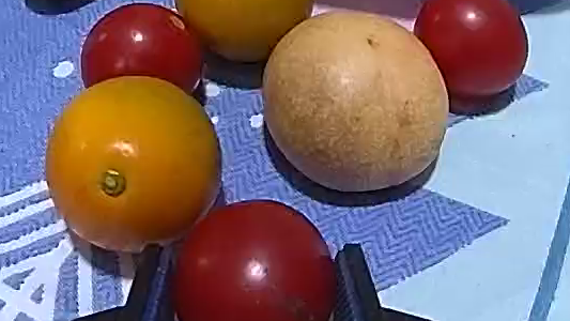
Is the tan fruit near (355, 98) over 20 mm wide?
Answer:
Yes
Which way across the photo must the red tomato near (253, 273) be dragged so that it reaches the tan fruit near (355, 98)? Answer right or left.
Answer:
Right
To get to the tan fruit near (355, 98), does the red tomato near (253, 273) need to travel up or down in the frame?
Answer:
Up
